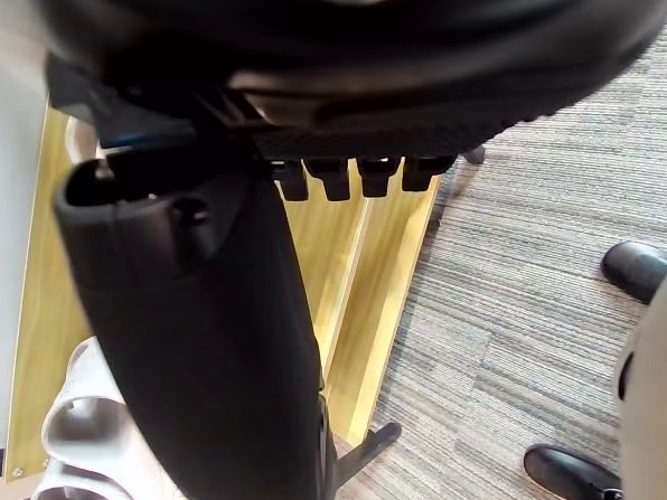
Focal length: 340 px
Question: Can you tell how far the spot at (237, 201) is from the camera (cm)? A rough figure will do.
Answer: about 5 centimetres

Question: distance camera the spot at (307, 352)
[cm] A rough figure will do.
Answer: about 7 centimetres

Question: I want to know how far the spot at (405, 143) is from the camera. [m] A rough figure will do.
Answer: about 0.06 metres

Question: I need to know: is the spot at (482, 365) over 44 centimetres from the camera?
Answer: yes

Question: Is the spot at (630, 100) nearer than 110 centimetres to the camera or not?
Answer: yes

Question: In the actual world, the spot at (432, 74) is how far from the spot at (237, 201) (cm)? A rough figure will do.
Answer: about 3 centimetres

